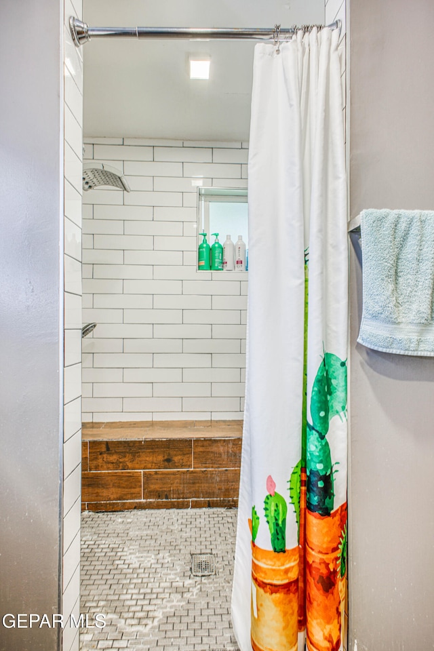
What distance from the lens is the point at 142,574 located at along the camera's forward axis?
1.57 m

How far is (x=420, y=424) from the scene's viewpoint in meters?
1.04

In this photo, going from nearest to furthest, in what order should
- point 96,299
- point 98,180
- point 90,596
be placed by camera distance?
1. point 90,596
2. point 98,180
3. point 96,299

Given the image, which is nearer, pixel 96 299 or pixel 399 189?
pixel 399 189

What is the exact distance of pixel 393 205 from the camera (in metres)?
1.03

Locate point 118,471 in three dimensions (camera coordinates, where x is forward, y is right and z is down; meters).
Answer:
(2.09, -0.58, 0.87)

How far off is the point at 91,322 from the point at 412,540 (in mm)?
2215

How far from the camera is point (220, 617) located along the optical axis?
4.37 feet

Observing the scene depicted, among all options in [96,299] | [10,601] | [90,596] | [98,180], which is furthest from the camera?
[96,299]

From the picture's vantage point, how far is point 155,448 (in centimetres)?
212

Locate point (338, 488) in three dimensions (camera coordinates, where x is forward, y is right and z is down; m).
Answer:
(1.03, 0.36, 0.48)

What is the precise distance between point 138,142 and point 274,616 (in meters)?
2.74

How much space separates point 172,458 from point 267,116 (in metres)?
1.82

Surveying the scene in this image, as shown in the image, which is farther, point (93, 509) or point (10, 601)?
point (93, 509)

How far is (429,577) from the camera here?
1.02 meters

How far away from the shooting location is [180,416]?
8.44ft

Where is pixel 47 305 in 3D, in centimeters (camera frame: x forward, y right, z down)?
(101, -48, -6)

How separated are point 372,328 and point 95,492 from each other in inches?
74.1

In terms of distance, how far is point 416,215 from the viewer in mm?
924

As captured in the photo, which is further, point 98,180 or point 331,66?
point 98,180

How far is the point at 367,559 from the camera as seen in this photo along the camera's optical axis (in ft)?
3.39

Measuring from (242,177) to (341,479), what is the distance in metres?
2.20

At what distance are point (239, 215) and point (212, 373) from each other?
4.03ft
